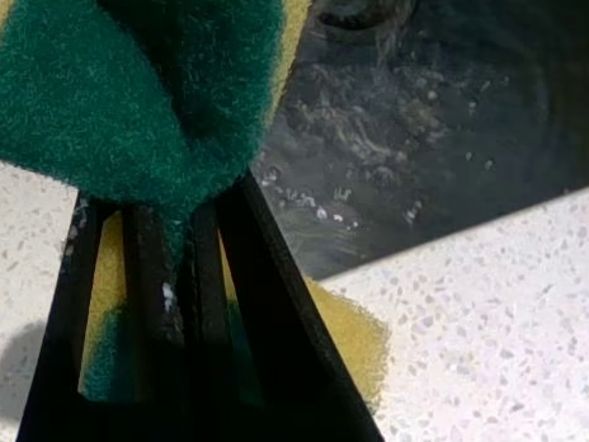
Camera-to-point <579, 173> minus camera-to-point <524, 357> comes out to twelve inches.
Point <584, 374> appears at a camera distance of thirteen inches.
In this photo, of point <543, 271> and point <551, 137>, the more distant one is point <551, 137>.
